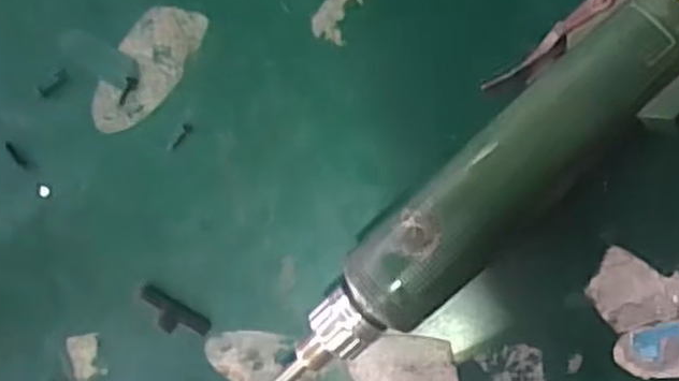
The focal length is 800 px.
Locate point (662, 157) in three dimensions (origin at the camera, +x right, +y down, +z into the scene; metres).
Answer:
(0.126, -0.013, 0.302)

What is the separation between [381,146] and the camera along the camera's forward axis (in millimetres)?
323

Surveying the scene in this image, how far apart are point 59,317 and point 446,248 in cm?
17.8

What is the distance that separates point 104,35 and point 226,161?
0.239 ft

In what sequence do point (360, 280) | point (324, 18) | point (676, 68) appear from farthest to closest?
point (324, 18) → point (360, 280) → point (676, 68)

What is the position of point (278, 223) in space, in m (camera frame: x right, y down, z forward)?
(-0.025, 0.014, 0.338)

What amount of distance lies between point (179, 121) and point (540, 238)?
0.16m

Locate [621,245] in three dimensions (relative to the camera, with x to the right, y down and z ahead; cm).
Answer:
(11.2, 2.2, 30.7)

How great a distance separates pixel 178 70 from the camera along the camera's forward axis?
343 mm

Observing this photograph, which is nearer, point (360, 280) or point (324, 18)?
point (360, 280)

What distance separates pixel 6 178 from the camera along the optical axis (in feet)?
1.17

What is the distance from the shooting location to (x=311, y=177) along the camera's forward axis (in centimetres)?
33.2

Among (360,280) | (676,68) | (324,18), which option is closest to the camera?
(676,68)

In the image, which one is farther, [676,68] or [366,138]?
[366,138]

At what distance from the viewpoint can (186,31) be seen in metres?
0.34

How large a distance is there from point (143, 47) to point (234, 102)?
0.04 m

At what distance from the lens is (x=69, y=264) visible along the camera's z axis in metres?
0.36

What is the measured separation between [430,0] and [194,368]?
182mm

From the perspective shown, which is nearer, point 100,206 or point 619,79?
point 619,79

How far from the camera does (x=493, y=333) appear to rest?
1.047 feet

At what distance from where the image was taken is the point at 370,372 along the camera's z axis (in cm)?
32.9

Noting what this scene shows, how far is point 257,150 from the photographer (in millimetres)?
337

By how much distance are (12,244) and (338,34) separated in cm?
16.8
